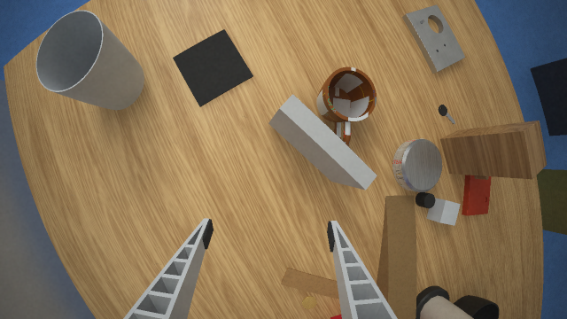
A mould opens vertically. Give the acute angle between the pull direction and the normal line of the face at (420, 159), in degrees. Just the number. 0
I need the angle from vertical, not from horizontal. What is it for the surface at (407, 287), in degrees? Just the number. 74
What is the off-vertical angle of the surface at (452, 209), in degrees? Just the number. 90
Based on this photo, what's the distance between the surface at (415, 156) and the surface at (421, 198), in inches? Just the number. 3.1
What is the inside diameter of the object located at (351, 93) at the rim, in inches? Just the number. 2.5
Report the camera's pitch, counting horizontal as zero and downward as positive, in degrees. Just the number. 82
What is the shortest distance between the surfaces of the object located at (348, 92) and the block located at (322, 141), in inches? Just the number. 0.4
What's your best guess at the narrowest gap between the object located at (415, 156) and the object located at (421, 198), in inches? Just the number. 0.3
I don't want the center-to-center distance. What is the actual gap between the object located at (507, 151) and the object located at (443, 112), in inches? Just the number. 0.5
